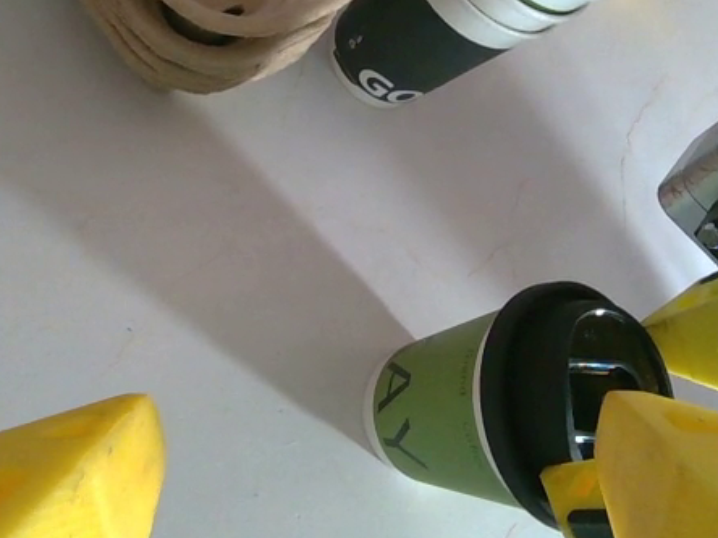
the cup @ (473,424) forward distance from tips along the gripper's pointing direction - 3.7 in
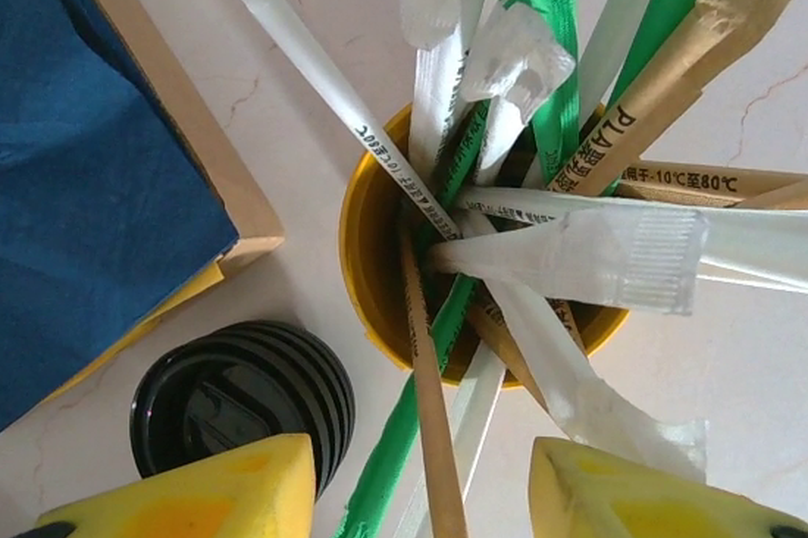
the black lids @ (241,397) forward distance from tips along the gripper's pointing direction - 5.1 in
